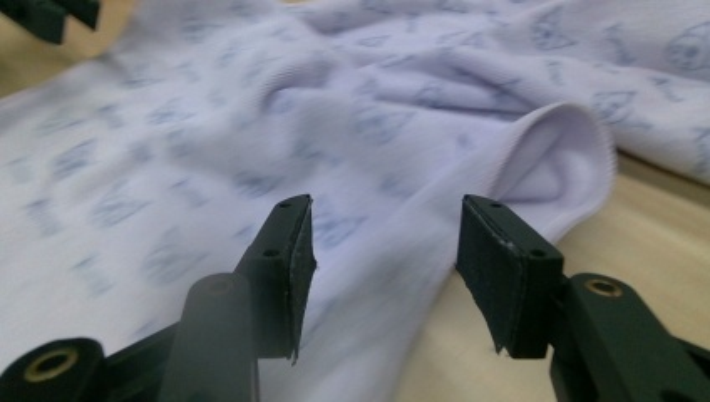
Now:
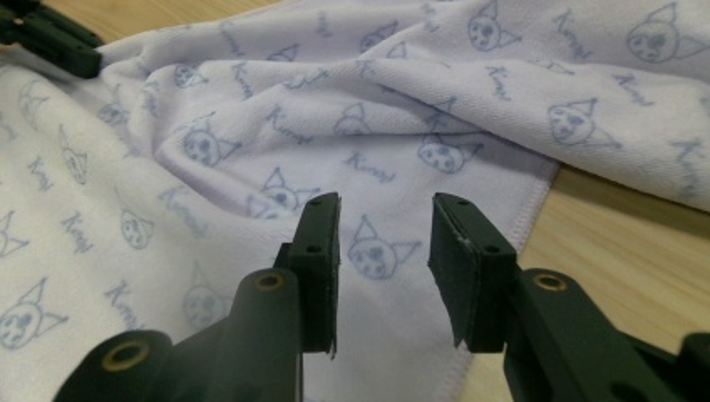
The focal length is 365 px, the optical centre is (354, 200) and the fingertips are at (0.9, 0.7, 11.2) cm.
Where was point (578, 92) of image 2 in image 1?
[620, 86]
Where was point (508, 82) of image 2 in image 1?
[562, 73]
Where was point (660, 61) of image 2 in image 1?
[693, 68]
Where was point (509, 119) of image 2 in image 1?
[561, 99]
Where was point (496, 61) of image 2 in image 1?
[553, 57]
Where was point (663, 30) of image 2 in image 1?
[698, 43]
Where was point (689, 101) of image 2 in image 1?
out of view
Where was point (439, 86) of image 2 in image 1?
[505, 69]
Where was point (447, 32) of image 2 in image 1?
[515, 30]
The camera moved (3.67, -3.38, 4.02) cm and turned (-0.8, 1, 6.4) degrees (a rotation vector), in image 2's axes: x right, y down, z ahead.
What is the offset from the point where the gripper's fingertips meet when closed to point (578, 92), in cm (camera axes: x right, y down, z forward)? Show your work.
In image 1: (620, 86)
Lens distortion: small
Without the rotation = (620, 86) rotated by (0.8, -1, -6.4) degrees = (597, 53)
Shift in y = 53 − 92 = -39 px
Pixels from centre = 53 − 200 = -147 px
Depth = (focal length × move down − pixels from centre × move ahead) / shift = (365 × (-3.38) − (-147) × 4.02) / (-39) = (-1233.7 − (-590.94)) / (-39) = -642.76 / (-39) = 16.5 cm
Right of the camera = (x − centre x) × depth / focal length = (578 − 354) × 16.5 / 365 = 10.1 cm
Down from the camera = (y − centre y) × depth / focal length = (92 − 200) × 16.5 / 365 = -4.9 cm
From the fingertips = (right, down, depth) − fingertips = (10.1, -4.9, 16.5) − (0.9, 0.7, 11.2) = (9.2, -5.6, 5.3) cm
Is that point where the fingertips would close? no
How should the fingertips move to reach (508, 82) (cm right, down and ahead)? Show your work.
In image 1: (562, 73)
Lens distortion: small
Without the rotation = (562, 73) rotated by (0.8, -1, -6.4) degrees = (539, 46)
Shift in y = 46 − 82 = -36 px
Pixels from centre = 46 − 200 = -154 px
Depth = (focal length × move down − pixels from centre × move ahead) / shift = (365 × (-3.38) − (-154) × 4.02) / (-36) = (-1233.7 − (-619.08)) / (-36) = -614.62 / (-36) = 17.1 cm
Right of the camera = (x − centre x) × depth / focal length = (508 − 354) × 17.1 / 365 = 7.2 cm
Down from the camera = (y − centre y) × depth / focal length = (82 − 200) × 17.1 / 365 = -5.5 cm
From the fingertips = (right, down, depth) − fingertips = (7.2, -5.5, 17.1) − (0.9, 0.7, 11.2) = (6.3, -6.2, 5.9) cm
Is that point where the fingertips would close? no
